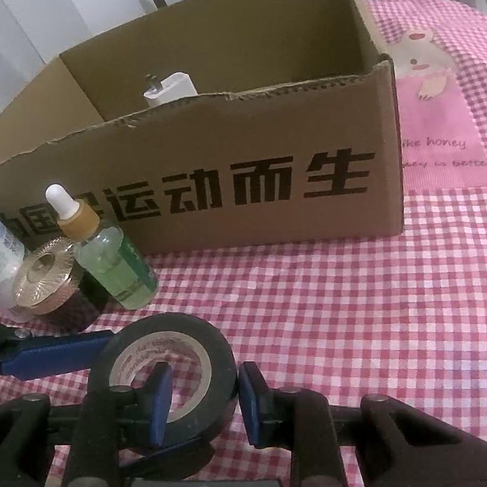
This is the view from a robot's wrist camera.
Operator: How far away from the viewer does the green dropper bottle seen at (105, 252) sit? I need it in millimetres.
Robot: From the viewpoint of this photo, the green dropper bottle seen at (105, 252) is 228 millimetres away.
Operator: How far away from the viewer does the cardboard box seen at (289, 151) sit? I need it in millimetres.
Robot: From the viewpoint of this photo, the cardboard box seen at (289, 151) is 184 millimetres away.
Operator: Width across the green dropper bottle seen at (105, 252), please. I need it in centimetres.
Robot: In reality, the green dropper bottle seen at (105, 252) is 3.2 centimetres wide.
